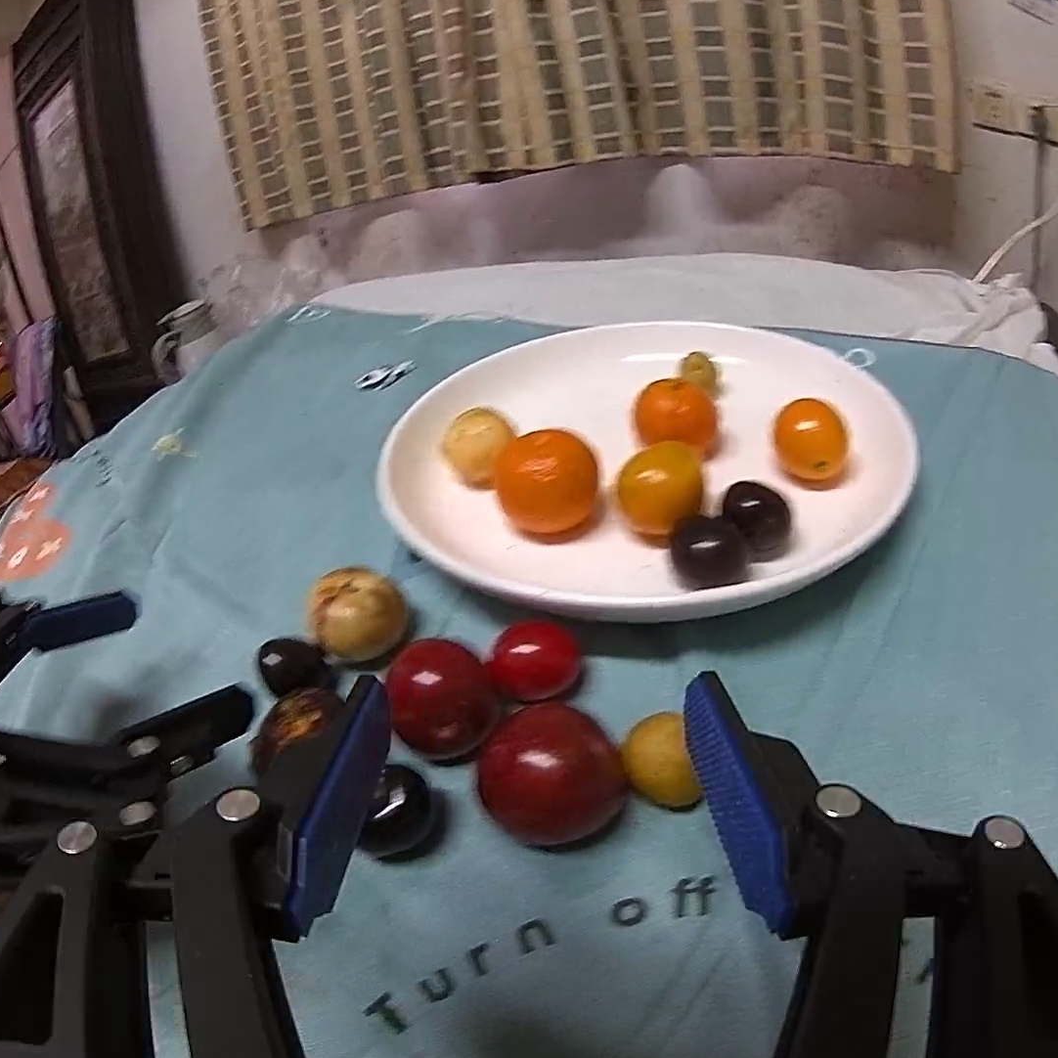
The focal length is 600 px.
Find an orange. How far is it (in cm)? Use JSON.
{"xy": [547, 474], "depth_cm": 24.3}
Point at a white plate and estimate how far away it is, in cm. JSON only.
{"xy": [579, 381], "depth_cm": 36.7}
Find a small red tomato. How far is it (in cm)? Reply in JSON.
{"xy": [536, 660], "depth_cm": 19.4}
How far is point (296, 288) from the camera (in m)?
1.24
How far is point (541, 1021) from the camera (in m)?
0.11
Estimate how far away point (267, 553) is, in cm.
29.5
